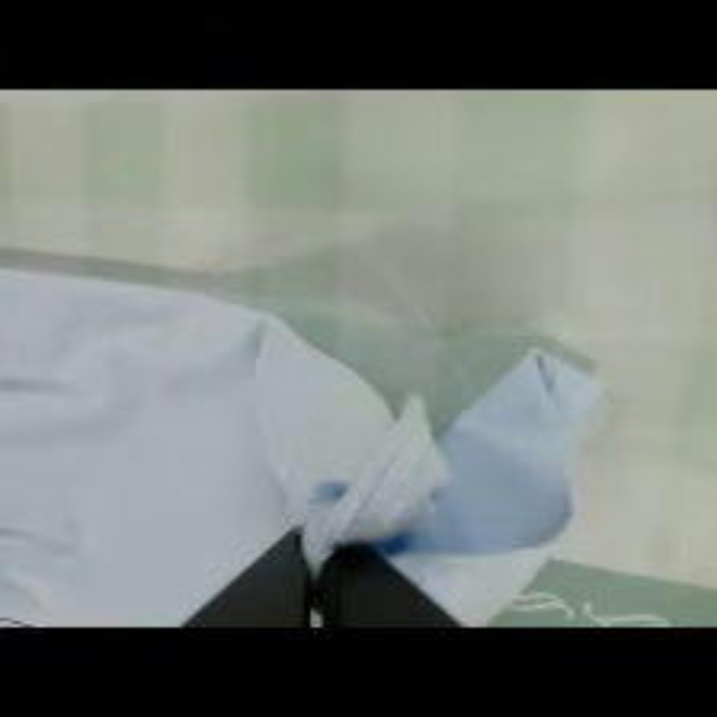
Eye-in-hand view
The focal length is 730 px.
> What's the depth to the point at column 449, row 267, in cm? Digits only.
25.8
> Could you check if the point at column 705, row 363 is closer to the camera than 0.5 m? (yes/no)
Yes
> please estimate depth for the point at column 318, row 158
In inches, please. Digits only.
10.5
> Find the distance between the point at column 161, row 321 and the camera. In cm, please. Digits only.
29.6
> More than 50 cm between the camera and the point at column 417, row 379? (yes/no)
No
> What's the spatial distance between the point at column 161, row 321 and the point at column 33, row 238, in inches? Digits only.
3.1
